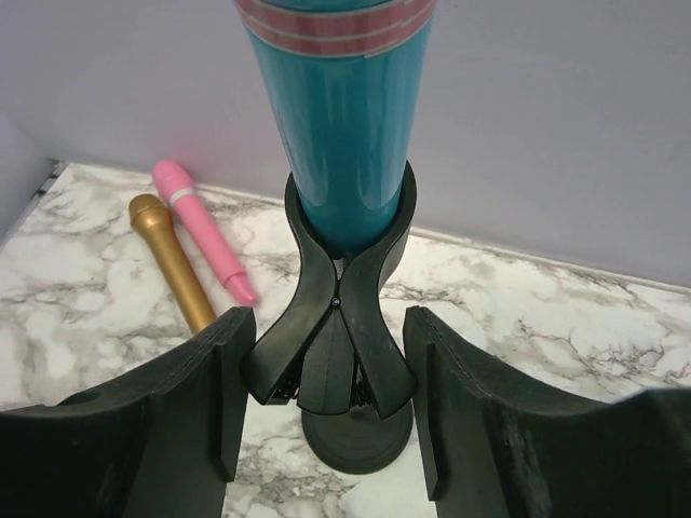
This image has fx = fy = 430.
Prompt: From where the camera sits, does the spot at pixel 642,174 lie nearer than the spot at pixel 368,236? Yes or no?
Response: no

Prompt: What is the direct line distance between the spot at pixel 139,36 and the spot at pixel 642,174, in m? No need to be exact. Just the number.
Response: 0.48

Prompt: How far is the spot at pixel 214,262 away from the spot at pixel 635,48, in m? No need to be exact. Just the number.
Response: 0.43

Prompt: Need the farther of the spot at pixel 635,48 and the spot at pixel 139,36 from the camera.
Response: spot at pixel 139,36

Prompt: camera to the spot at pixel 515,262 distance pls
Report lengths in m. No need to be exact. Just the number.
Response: 0.50

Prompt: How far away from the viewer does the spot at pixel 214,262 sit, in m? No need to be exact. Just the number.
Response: 0.49

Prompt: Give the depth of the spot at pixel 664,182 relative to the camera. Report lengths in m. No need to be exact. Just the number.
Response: 0.37

